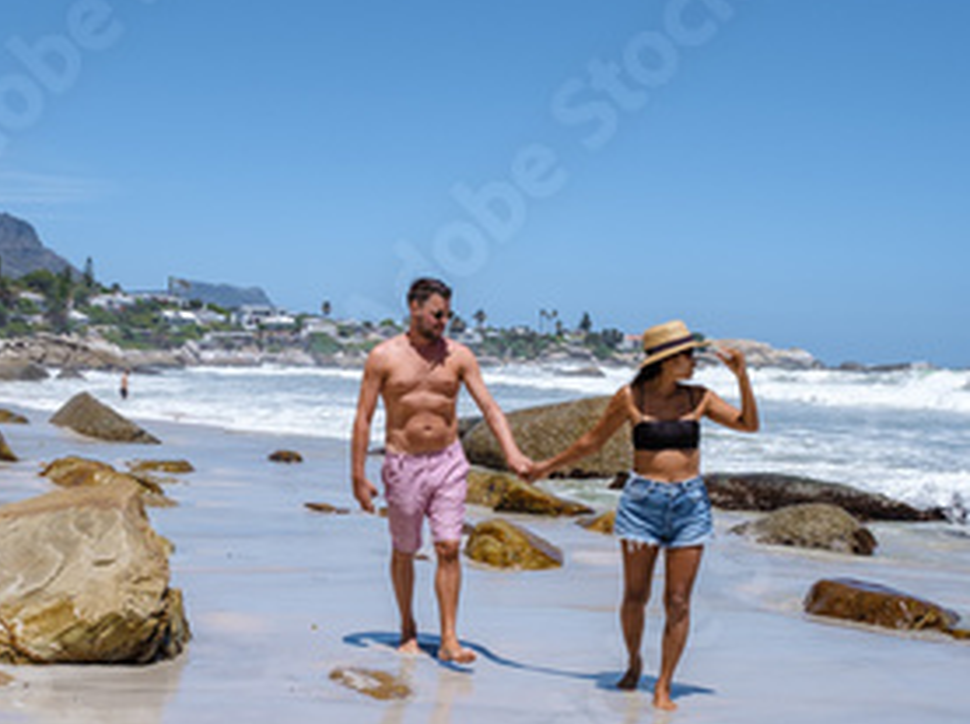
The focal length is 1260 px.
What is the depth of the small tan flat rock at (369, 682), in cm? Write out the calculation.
Opposite edges: (328, 676), (411, 691)
Physical span: about 34.2 cm
Apparent span = sqrt((411 - 328)^2 + (691 - 676)^2) = 84 px
Depth = focal length * physical span / apparent span = 1260 * 34.2 / 84 = 513.0 cm
